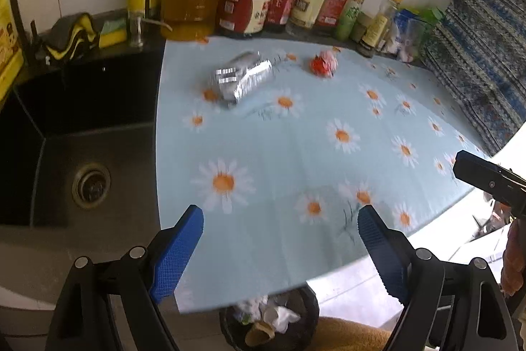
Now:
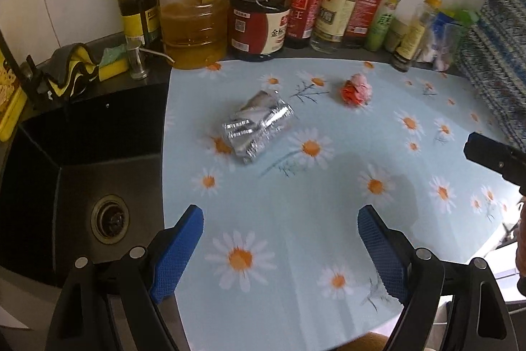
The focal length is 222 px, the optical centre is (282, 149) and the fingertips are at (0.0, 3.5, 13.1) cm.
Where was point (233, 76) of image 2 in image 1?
[219, 48]
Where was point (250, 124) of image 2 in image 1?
[237, 71]
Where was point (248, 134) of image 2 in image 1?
[234, 82]
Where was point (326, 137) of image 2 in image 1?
[298, 95]
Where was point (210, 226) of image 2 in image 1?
[197, 156]
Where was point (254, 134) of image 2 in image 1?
[239, 81]
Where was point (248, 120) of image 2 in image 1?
[235, 67]
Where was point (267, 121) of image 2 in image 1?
[251, 71]
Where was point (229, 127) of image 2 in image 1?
[219, 73]
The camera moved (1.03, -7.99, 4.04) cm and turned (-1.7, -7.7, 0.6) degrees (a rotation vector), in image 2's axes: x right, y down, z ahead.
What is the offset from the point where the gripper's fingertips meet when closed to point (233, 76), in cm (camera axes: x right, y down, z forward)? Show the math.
Match in image 1: (219, 48)
Lens distortion: too large to triangulate
Depth: about 33.4 cm
Right of the camera: about -7.8 cm
Down from the camera: about -11.6 cm
Offset = (right, down, depth) - fingertips = (-7.8, -11.6, 33.4) - (0.0, 3.5, 13.1) = (-7.8, -15.1, 20.3) cm
Between the fingers? no
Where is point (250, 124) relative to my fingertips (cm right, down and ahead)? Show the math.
Match in image 1: (237, 71)
Lens distortion: too large to triangulate
Depth: about 22.7 cm
Right of the camera = (x - centre x) * depth / focal length = (250 - 282) * 22.7 / 222 = -3.3 cm
Down from the camera = (y - centre y) * depth / focal length = (124 - 149) * 22.7 / 222 = -2.6 cm
Offset = (right, down, depth) - fingertips = (-3.3, -2.6, 22.7) - (0.0, 3.5, 13.1) = (-3.3, -6.1, 9.6) cm
Between the fingers? no
